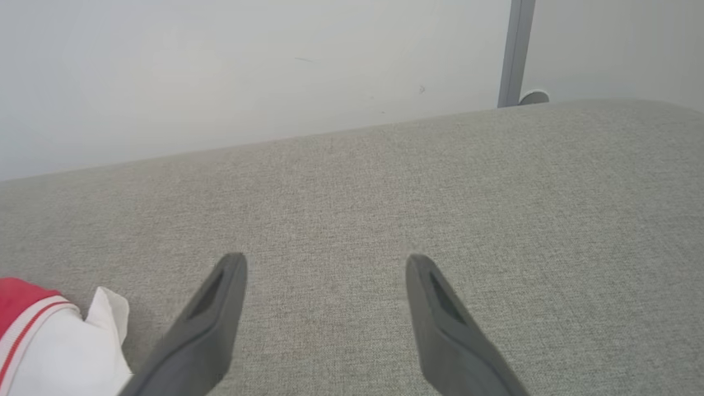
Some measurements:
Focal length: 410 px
Query: Going by depth from the camera, is pixel (55, 226) the nearer one relative to pixel (394, 243)? Write 1 for yes and 0 for no.
Result: 0
Query: Going by depth from the camera, is pixel (107, 229) the nearer one relative to pixel (496, 392)? Write 1 for yes and 0 for no.
Result: 0
Query: Going by depth from the camera, is pixel (192, 47) the nearer one relative to pixel (273, 365)? Write 1 for yes and 0 for no.
Result: 0
